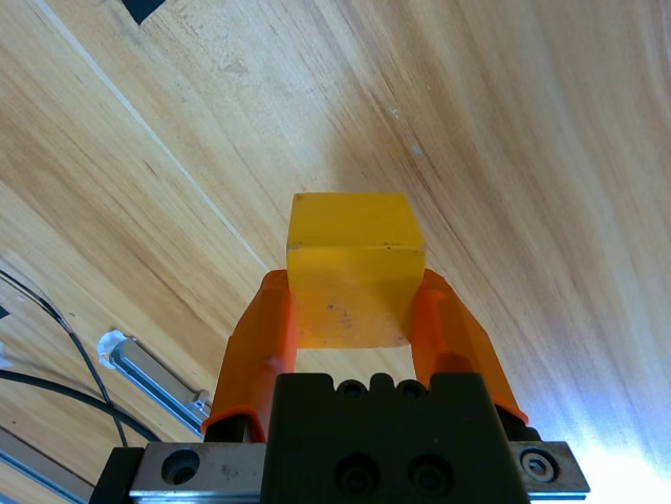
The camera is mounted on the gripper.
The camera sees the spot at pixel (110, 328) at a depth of 27 cm.
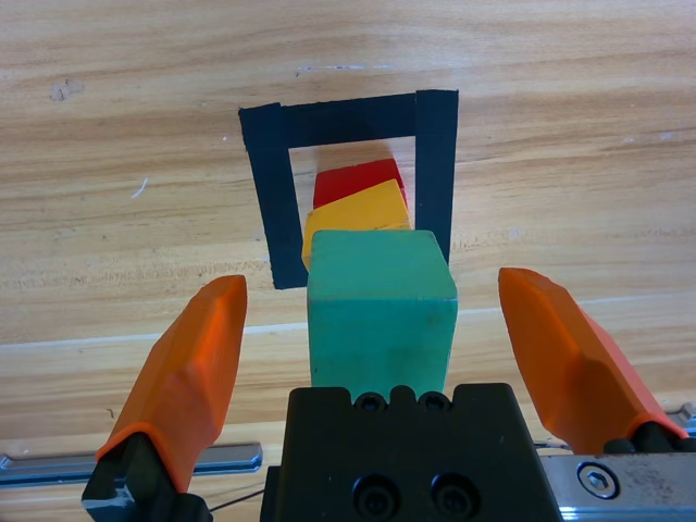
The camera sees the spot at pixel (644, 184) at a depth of 22 cm.
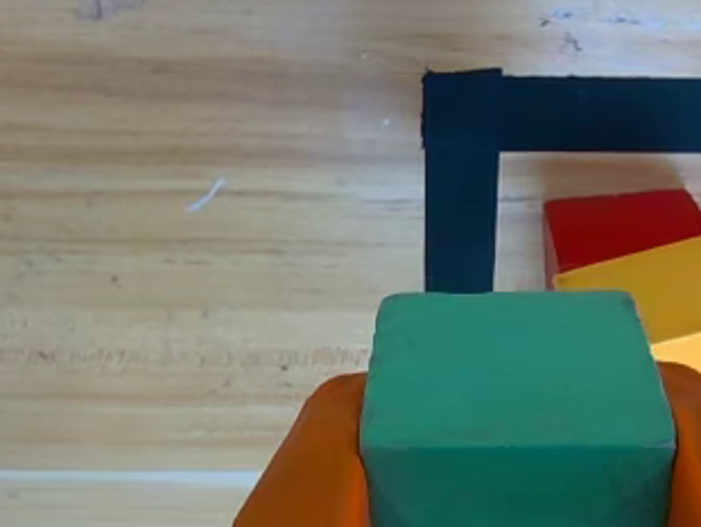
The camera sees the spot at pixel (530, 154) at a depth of 24 cm.
